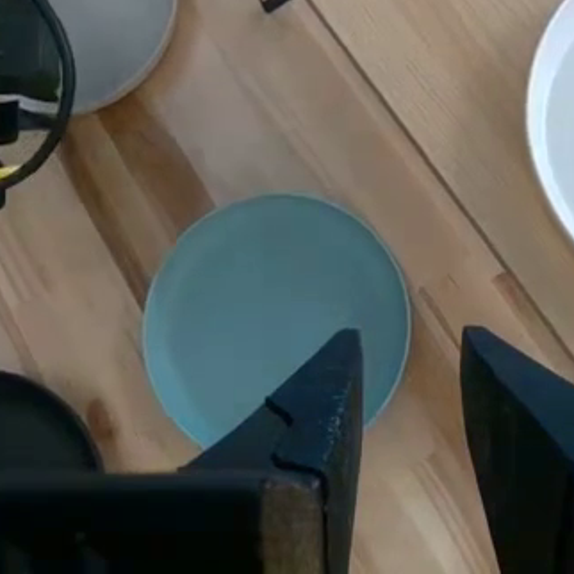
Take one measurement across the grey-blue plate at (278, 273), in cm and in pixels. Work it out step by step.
True size ≈ 18.7 cm
Edge pixels: (143, 335), (405, 295)
Size in pixels = sqrt((405 - 143)^2 + (335 - 295)^2) = 265 px
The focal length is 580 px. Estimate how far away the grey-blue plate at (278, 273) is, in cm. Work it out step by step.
Depth = focal length * true size / size in pixels = 580 * 18.7 / 265 = 40.9 cm
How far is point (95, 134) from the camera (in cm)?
46.1
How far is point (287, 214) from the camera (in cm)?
42.5
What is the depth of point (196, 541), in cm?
3.6
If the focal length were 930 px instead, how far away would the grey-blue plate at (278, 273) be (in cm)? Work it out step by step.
Depth = focal length * true size / size in pixels = 930 * 18.7 / 265 = 65.6 cm
